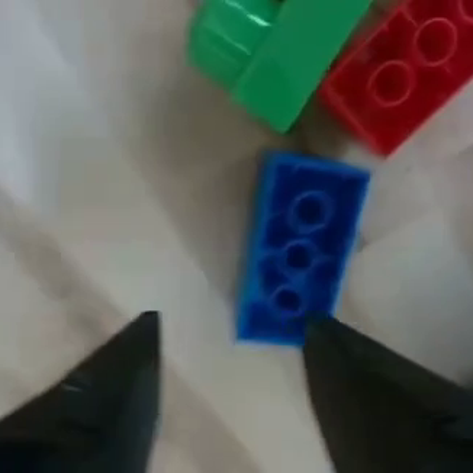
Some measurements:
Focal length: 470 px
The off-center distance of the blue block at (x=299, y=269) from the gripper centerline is 24 millimeters right.
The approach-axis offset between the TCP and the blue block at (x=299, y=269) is 52 millimeters.
